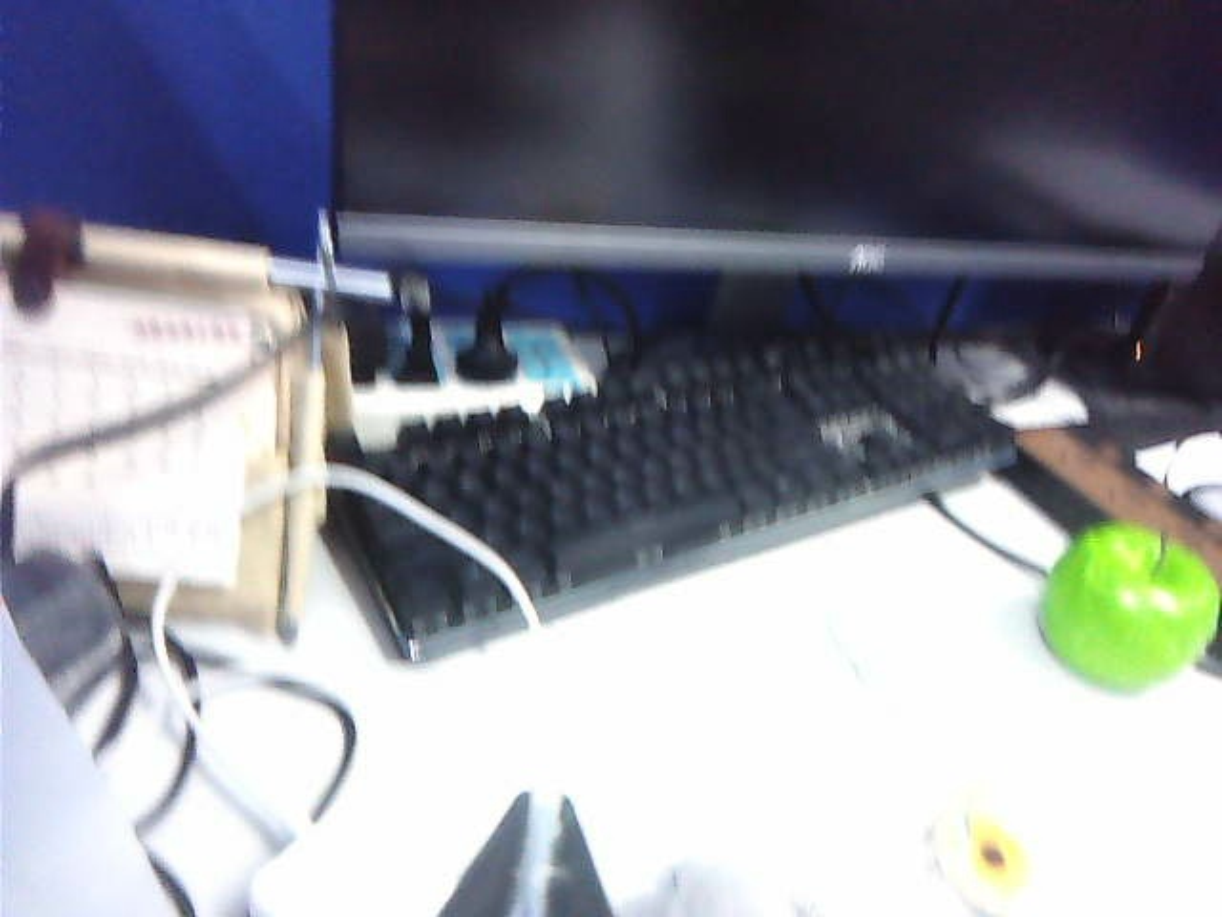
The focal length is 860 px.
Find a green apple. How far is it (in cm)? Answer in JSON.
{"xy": [1131, 606], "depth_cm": 42.7}
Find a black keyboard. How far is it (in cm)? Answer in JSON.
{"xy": [715, 453], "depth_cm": 50.1}
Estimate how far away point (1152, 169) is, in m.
0.581
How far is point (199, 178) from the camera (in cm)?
51.4
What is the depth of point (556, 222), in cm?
44.5
